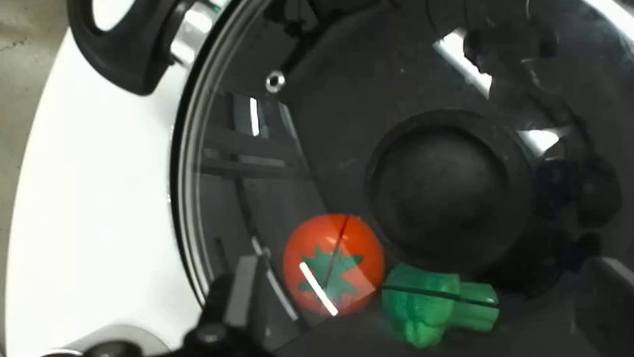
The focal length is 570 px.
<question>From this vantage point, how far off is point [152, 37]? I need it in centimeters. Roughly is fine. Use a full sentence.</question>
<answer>Point [152, 37] appears at a camera distance of 26 cm.</answer>
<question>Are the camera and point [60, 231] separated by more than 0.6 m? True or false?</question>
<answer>false</answer>
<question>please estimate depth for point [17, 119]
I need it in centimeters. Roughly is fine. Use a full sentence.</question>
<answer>The distance from the camera to point [17, 119] is 126 cm.</answer>
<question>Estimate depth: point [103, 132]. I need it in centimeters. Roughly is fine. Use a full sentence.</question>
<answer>From the lens, point [103, 132] is about 40 cm away.</answer>
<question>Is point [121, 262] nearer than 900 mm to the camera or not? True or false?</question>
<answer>true</answer>
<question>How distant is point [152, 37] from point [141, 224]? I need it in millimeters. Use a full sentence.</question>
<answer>Measured in 3D, the distance from point [141, 224] to point [152, 37] is 174 mm.</answer>
